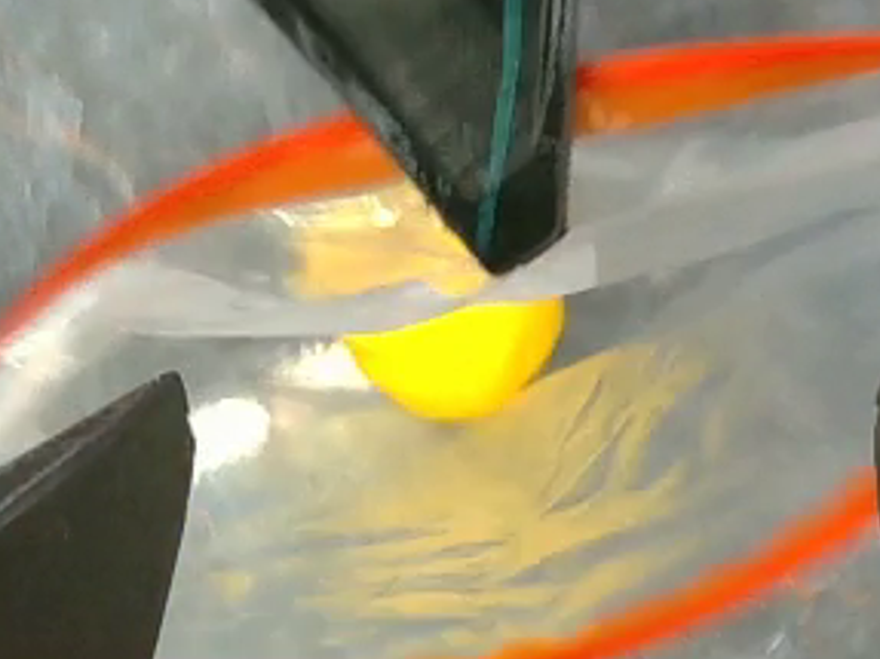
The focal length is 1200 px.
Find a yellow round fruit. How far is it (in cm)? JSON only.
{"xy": [461, 366], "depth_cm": 36.6}
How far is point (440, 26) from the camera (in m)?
0.160
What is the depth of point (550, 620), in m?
0.394
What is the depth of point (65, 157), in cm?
43.5
